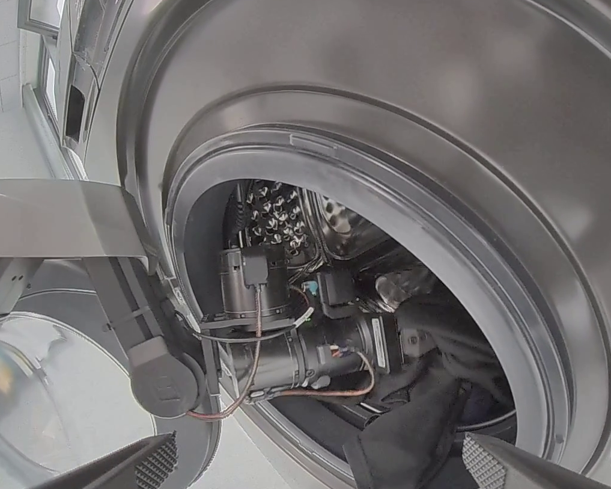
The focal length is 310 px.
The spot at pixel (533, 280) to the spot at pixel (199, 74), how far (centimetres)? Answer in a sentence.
From the spot at pixel (533, 280) to the spot at pixel (199, 74) it is 16.7 centimetres.

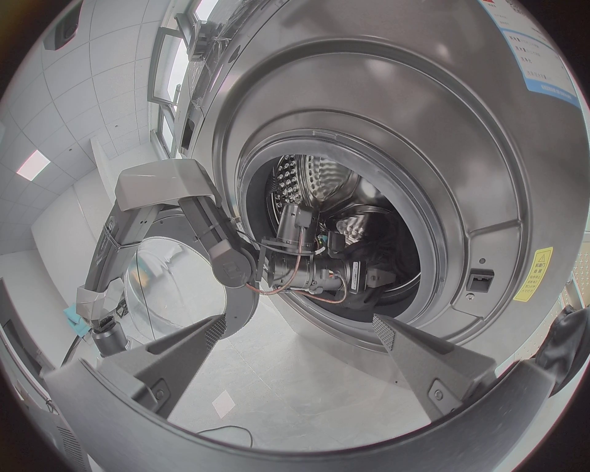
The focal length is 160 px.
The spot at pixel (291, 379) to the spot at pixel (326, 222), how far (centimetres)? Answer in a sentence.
From the spot at pixel (291, 379) to the spot at pixel (326, 222) it is 55.7 centimetres.

